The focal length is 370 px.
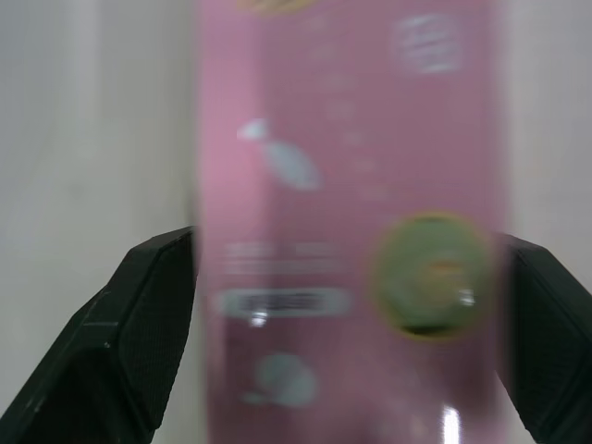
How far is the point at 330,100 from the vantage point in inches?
2.81

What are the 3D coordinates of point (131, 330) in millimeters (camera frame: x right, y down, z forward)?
(-28, 18, 62)

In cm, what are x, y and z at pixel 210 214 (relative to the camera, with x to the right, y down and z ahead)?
(-1.7, -0.2, 7.4)

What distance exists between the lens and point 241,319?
0.072 metres

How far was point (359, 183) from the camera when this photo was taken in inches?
2.81

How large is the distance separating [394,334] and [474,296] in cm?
1.8

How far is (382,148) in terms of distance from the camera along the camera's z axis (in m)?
0.071

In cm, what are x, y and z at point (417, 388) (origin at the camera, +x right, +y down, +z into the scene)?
(2.4, 3.3, 7.2)

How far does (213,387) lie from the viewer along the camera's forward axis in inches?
2.86

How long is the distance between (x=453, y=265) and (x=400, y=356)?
0.069 feet

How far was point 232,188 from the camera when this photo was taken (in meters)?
0.073

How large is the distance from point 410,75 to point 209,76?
0.040m

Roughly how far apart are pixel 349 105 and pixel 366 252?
0.095ft

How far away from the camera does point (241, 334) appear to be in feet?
0.235

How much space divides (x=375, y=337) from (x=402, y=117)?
0.141 ft

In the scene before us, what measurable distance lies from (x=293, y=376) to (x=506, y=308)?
0.151 ft

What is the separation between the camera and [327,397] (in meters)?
0.071

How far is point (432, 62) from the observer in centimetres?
7.1
